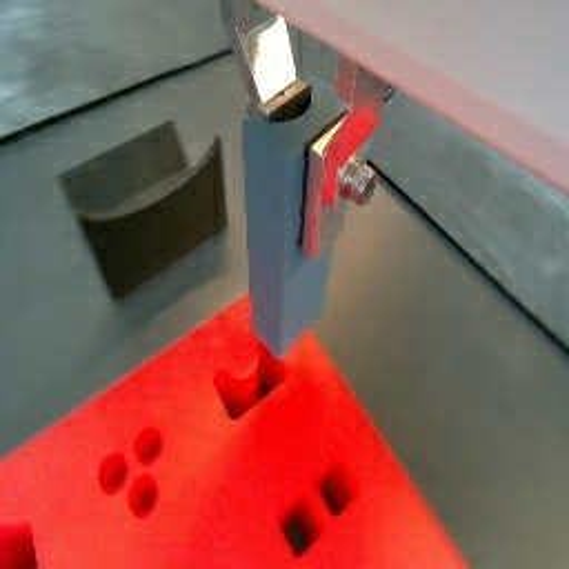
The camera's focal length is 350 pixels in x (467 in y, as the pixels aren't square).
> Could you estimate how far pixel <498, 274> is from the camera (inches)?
12.5
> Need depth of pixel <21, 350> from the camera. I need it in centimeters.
27.5
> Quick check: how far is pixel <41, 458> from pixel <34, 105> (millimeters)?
350
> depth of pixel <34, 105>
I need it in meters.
0.403
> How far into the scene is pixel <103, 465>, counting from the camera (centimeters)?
18.9
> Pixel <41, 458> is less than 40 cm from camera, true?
yes
